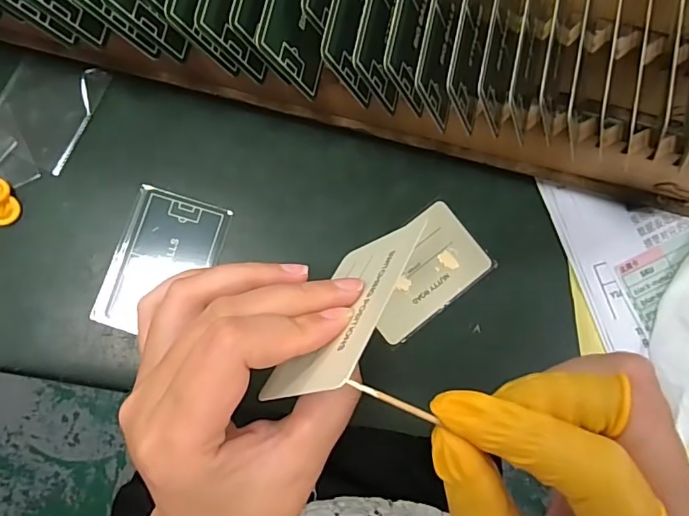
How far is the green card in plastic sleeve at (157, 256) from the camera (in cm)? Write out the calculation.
Endpoints: (187, 196), (132, 334)
Real size ≈ 9.2 cm
Size in the image = √((187 − 132)² + (334 − 196)²) = 149 px
Focal length ≈ 490 px
Distance from the camera = focal length × real size ÷ size in the image = 490 × 9.2 ÷ 149 = 30.3 cm
